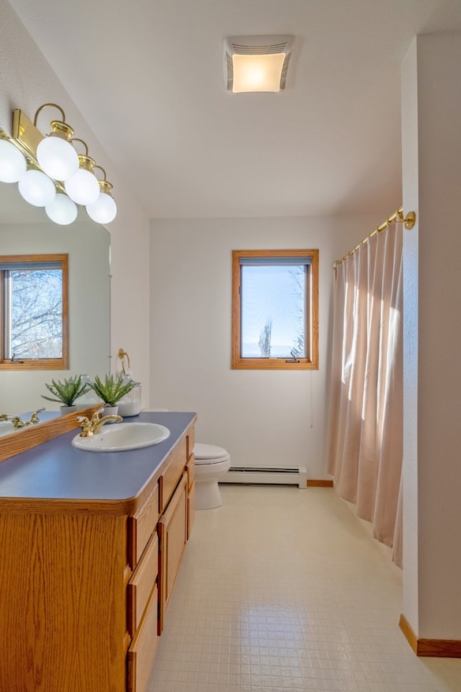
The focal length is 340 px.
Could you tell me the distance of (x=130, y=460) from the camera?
1073 mm

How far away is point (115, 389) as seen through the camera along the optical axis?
1822 mm

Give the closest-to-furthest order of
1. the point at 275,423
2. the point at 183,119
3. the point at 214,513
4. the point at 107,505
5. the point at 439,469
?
1. the point at 107,505
2. the point at 439,469
3. the point at 183,119
4. the point at 214,513
5. the point at 275,423

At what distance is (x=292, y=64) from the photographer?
1.41 meters

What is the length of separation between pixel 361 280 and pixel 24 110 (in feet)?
6.52

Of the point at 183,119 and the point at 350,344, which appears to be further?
the point at 350,344

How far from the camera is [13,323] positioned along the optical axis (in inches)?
46.3

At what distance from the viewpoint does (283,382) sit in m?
2.92

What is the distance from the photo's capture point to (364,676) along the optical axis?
1173mm

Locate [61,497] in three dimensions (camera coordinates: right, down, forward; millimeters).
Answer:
(-408, 365, 797)

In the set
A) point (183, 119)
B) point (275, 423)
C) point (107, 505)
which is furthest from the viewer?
point (275, 423)

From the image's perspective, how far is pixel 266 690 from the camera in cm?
112

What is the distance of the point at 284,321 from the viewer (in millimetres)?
2985

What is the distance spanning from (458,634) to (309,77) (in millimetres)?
2303

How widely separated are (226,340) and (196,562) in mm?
1690

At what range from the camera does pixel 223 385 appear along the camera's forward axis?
2.94m

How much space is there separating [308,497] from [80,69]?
293cm

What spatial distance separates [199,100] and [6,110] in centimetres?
83

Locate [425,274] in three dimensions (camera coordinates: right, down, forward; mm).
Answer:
(744, -272, 1317)

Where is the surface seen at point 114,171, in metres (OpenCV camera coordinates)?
(-0.73, -1.09, 2.13)

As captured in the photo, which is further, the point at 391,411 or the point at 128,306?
the point at 128,306

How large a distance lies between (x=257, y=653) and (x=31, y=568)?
97 cm

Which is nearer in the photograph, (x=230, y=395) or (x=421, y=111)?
(x=421, y=111)
